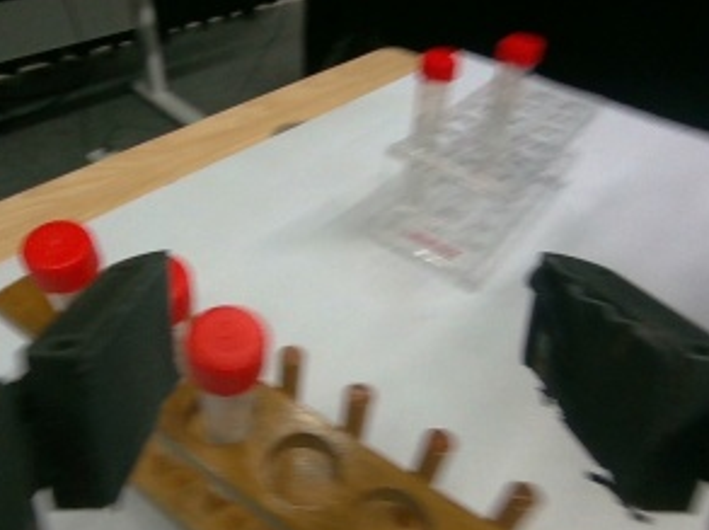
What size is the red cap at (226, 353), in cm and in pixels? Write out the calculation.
Real size ≈ 2.2 cm
Endpoints: (226, 306), (226, 395)
Apparent size = 395 − 306 = 89 px
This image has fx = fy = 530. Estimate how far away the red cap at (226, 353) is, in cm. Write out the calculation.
Distance = focal length × real size ÷ apparent size = 530 × 2.2 ÷ 89 = 13.1 cm
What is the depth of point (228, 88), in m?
1.91
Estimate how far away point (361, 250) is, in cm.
35.7
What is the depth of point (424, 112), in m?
0.30
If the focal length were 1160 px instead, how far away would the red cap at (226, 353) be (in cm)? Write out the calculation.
Distance = focal length × real size ÷ apparent size = 1160 × 2.2 ÷ 89 = 28.7 cm
